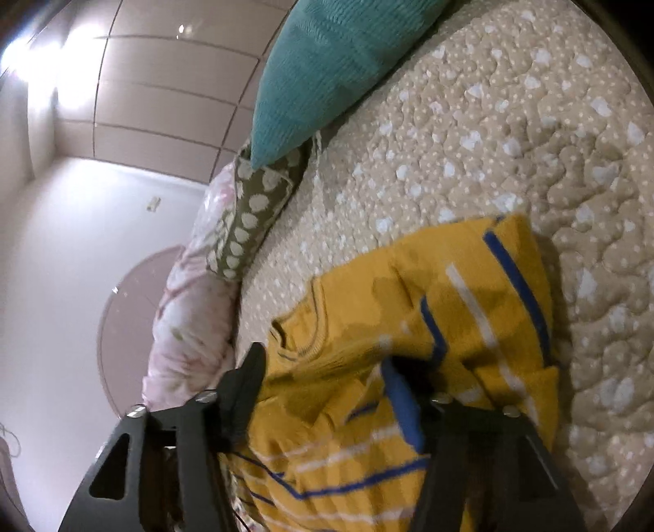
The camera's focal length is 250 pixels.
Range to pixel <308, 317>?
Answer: 0.26 meters.
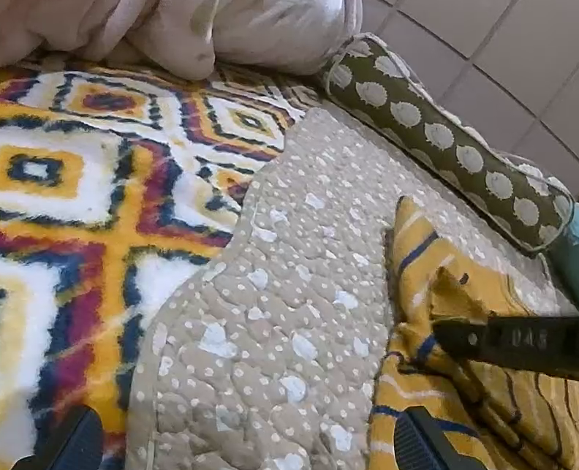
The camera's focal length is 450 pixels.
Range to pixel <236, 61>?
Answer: 0.52 meters.
